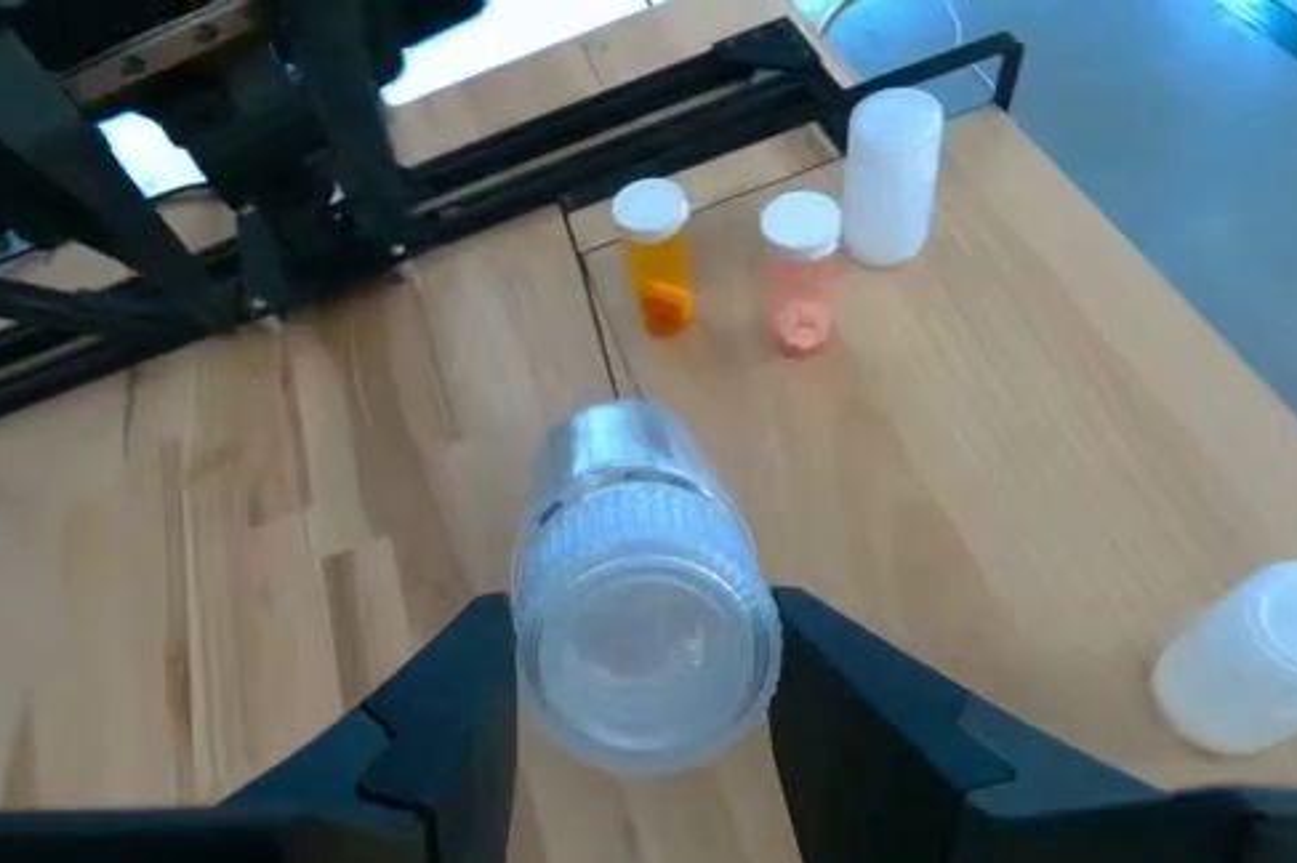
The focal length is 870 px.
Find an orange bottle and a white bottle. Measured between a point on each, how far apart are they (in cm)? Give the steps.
Orange bottle: at (648, 209), depth ≈ 30.9 cm
White bottle: at (885, 187), depth ≈ 31.8 cm
Offset in the image plane ≈ 8.9 cm
Depth offset = 31.8 - 30.9 = 0.9 cm
Total distance = √(offset in the image plane² + depth offset²) = √(8.9² + 0.9²) = 8.9 cm
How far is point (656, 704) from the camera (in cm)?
9.8
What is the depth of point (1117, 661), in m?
0.26
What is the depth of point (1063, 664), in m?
0.26
